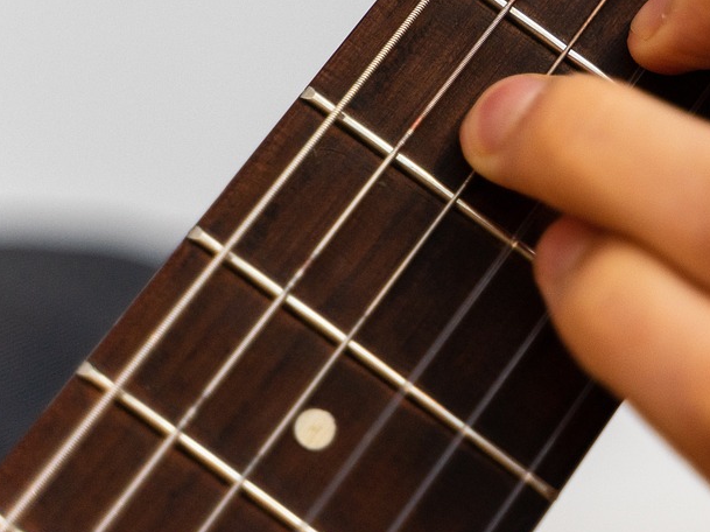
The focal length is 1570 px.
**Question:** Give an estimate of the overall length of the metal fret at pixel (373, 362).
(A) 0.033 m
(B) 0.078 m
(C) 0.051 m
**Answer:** (C)

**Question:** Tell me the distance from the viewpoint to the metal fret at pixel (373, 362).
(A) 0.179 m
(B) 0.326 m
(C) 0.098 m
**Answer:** (A)

